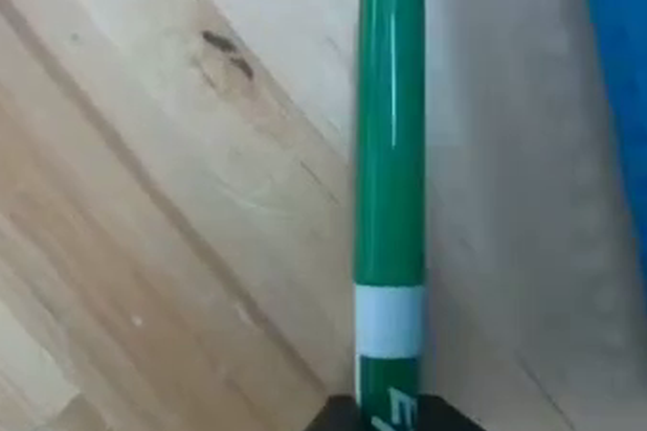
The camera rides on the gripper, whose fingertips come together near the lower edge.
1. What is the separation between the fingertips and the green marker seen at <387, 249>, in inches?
1.2 inches
